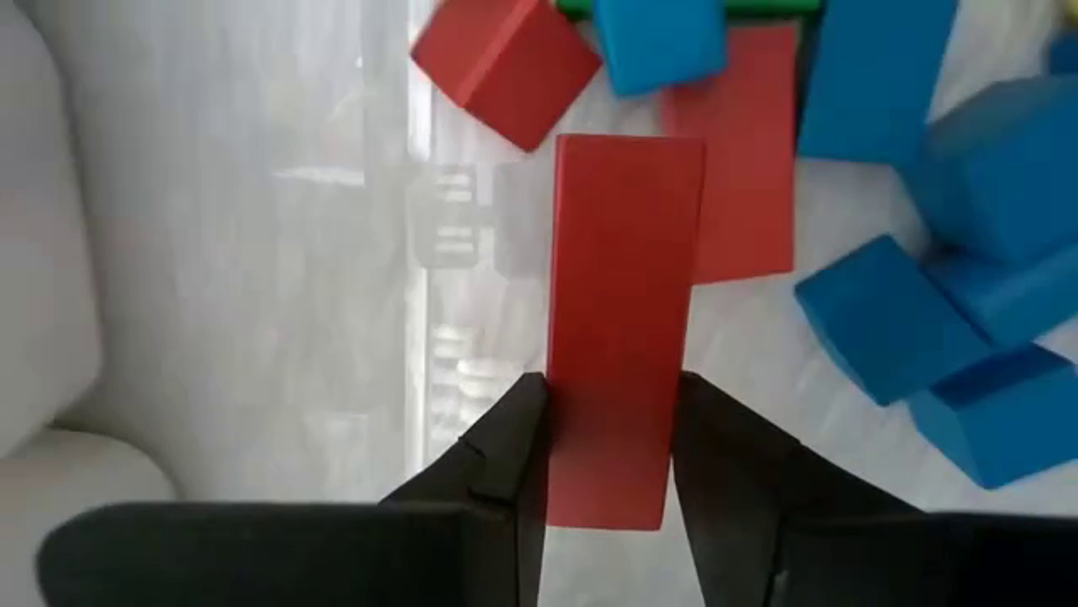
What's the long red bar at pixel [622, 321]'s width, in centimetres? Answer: Around 2.3 cm.
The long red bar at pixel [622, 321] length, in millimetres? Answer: Around 72 mm.
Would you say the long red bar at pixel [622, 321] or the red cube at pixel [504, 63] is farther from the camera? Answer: The red cube.
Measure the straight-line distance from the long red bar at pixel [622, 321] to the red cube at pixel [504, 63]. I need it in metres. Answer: Around 0.072 m.
